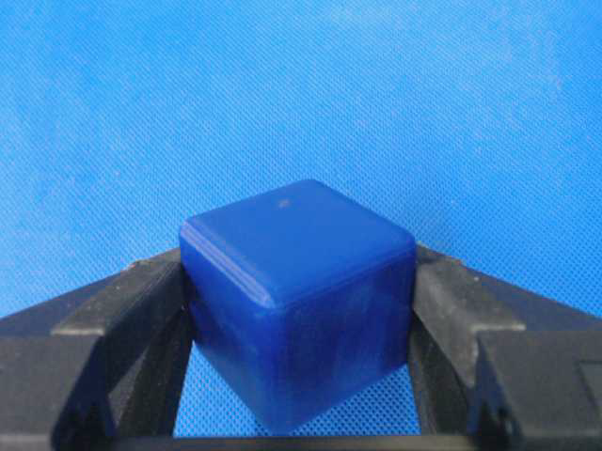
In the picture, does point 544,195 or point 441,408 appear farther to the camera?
point 544,195

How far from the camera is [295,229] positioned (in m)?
0.129

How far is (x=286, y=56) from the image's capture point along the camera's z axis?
223 mm

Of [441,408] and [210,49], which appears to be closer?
[441,408]

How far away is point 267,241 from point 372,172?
9.2 centimetres

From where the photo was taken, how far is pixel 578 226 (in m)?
0.200

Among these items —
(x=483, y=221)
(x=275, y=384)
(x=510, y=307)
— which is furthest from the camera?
(x=483, y=221)

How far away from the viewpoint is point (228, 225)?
0.130 metres

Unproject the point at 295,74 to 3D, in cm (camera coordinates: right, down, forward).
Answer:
(-0.1, -5.8, 22.1)

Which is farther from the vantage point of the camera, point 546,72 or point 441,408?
point 546,72

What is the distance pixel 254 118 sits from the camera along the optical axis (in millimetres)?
215

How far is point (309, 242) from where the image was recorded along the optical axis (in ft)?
0.404

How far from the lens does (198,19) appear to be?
229 mm

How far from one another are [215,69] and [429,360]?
0.138 metres

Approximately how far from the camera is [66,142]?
211mm

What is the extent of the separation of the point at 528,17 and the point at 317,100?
8.7cm

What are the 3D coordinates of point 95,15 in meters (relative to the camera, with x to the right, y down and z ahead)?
(-0.076, -0.082, 0.230)

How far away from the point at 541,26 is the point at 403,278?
0.150m

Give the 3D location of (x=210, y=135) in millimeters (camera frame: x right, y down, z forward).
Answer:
(-30, -34, 213)

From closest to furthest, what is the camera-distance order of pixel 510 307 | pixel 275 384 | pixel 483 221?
pixel 510 307 → pixel 275 384 → pixel 483 221

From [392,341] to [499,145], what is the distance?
0.344ft

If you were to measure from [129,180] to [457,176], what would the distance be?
11.1 centimetres

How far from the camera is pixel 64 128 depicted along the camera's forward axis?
213 mm
